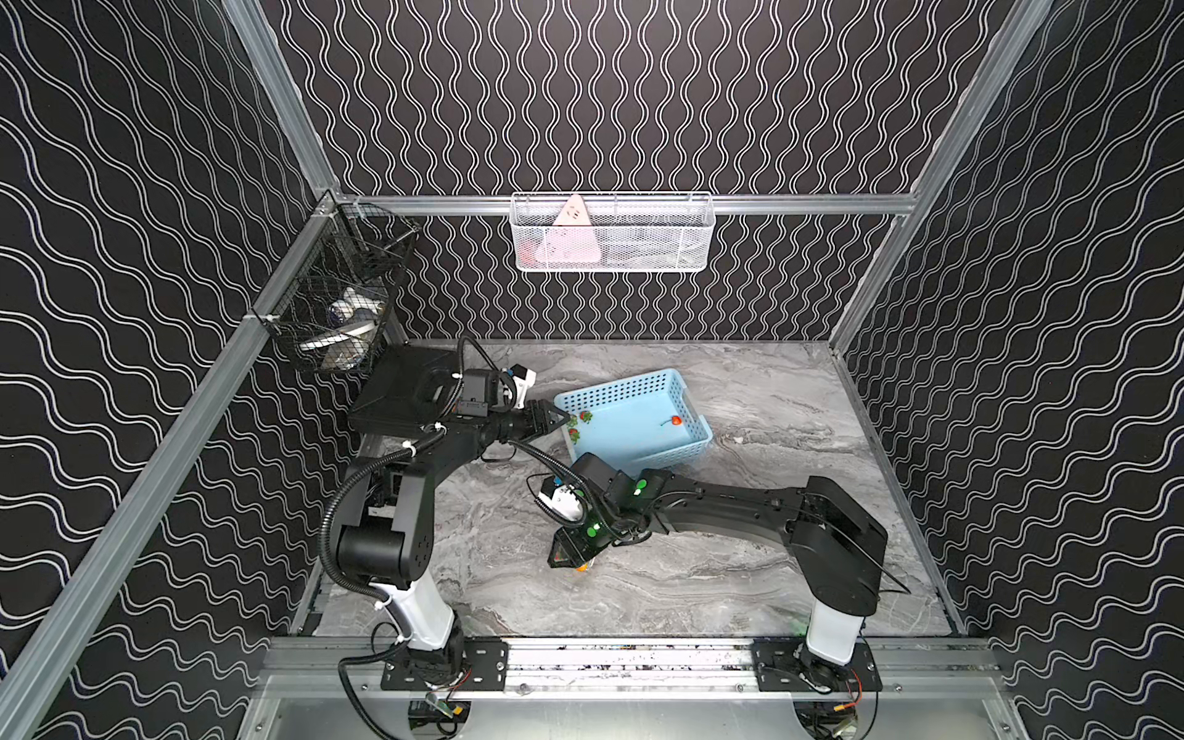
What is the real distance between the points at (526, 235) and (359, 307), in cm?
36.1
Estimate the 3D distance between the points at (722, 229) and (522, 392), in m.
0.58
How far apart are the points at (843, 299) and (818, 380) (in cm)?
21.5
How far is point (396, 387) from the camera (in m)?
1.06
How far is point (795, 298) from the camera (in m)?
1.16
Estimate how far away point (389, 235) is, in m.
1.03
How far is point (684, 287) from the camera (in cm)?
113.9
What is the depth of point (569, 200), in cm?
89.4
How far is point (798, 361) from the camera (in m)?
1.19
